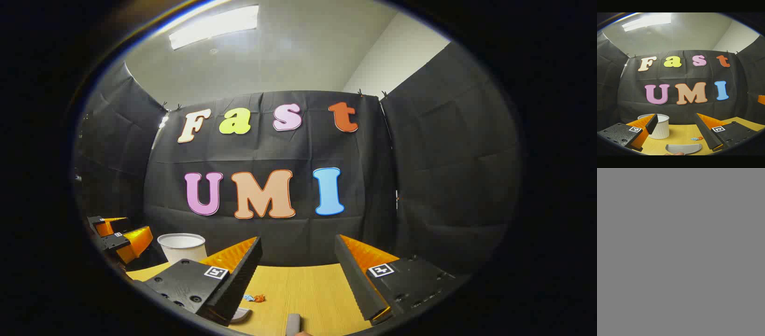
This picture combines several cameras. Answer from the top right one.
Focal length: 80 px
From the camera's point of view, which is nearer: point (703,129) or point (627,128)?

Point (627,128).

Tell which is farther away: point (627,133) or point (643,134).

Point (643,134).

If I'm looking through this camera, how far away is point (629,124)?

Approximately 7.6 centimetres.

